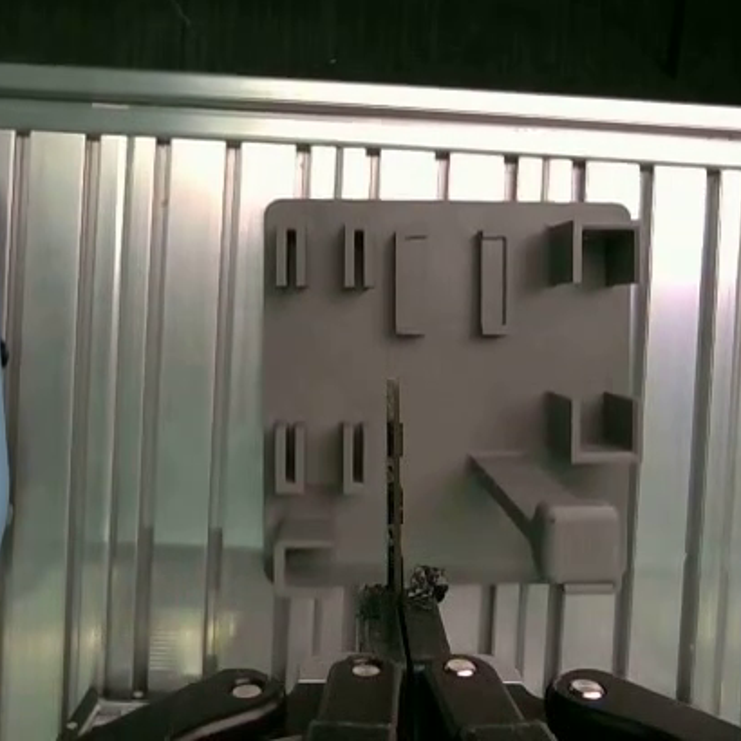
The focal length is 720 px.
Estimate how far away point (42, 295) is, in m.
0.40
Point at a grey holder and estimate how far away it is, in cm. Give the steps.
Position in the image: (490, 306)
Opposite edges: (452, 203), (452, 579)
Apparent span = 579 - 203 = 376 px
Actual span ≈ 21.3 cm
Depth = focal length · actual span / apparent span = 720 · 21.3 / 376 = 40.8 cm
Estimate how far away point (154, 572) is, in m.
0.41
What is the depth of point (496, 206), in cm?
40.2
